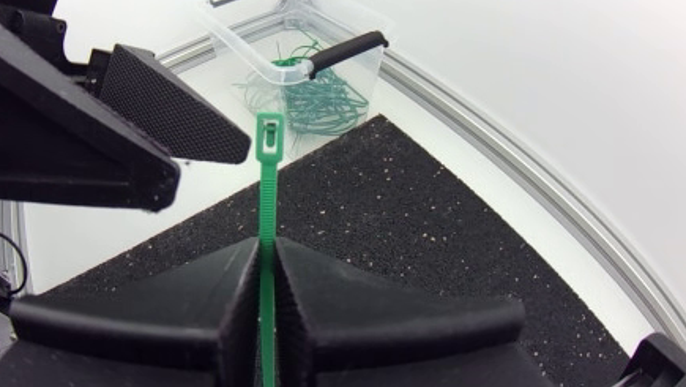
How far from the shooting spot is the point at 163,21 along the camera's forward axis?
1.879 feet

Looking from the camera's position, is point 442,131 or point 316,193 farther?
point 442,131

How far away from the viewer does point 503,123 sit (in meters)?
0.520

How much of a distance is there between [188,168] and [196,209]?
7.7 centimetres

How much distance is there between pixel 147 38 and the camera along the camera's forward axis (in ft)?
1.885

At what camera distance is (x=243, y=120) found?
552 millimetres

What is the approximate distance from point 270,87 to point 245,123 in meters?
0.155

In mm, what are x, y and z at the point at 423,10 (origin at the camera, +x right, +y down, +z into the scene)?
(143, -290, 523)

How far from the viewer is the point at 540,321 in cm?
36.6

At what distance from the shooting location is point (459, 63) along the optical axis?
1.747ft

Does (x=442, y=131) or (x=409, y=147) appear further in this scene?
(x=442, y=131)

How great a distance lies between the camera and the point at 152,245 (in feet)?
1.314

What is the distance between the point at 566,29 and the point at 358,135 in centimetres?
33.7

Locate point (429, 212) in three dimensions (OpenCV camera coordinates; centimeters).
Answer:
(11.2, 2.6, 45.2)

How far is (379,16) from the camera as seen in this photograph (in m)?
0.437

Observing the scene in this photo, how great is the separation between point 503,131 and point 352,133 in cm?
23.8

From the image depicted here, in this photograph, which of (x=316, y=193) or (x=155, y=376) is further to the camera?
(x=316, y=193)

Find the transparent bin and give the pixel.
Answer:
(256, 11)
